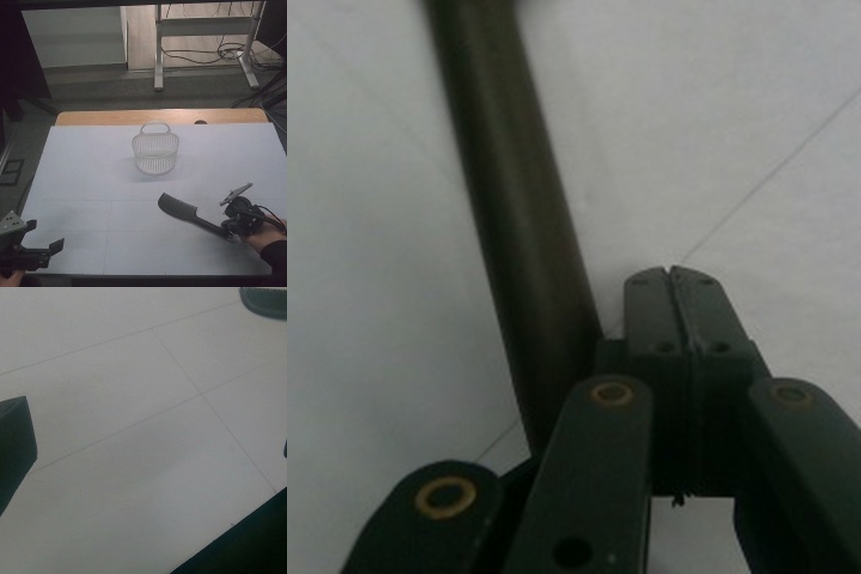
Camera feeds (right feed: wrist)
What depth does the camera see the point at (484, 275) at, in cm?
11.7 cm
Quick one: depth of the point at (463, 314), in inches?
4.6 in
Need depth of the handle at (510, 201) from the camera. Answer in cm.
9.1 cm
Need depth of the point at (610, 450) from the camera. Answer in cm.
5.9 cm
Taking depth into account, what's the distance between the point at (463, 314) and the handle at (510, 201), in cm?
3.7 cm
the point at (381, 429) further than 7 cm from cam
yes
